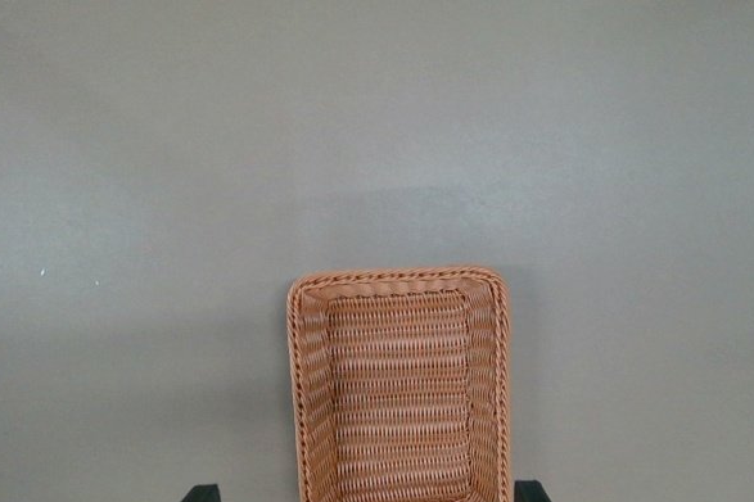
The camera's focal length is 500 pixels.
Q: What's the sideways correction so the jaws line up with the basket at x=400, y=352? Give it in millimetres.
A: 14 millimetres to the right
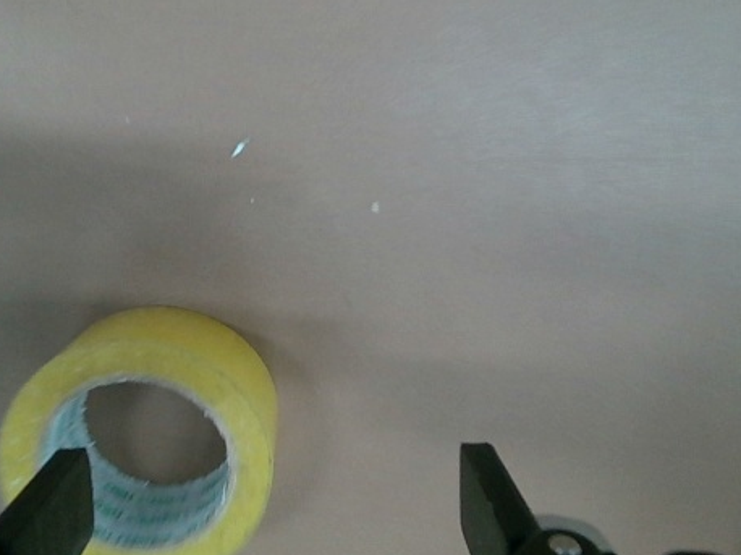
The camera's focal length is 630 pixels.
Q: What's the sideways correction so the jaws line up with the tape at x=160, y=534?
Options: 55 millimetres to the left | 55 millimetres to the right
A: 55 millimetres to the left
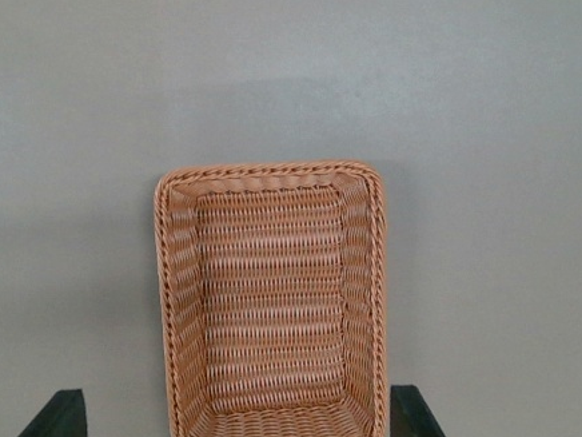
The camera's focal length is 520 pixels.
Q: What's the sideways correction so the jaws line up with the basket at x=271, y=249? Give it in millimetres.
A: 14 millimetres to the right
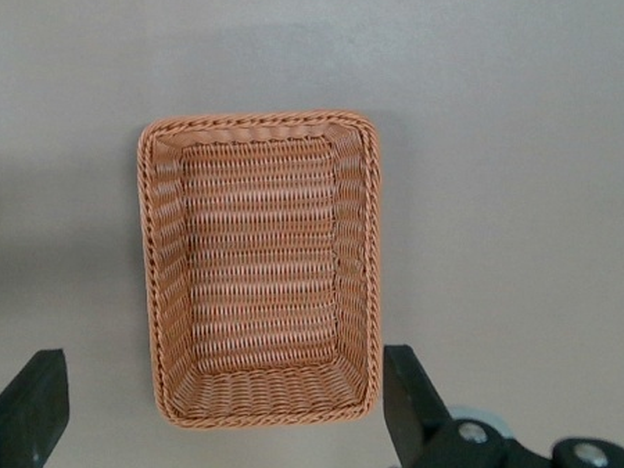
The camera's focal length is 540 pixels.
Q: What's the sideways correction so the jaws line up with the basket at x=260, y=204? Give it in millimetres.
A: 14 millimetres to the right
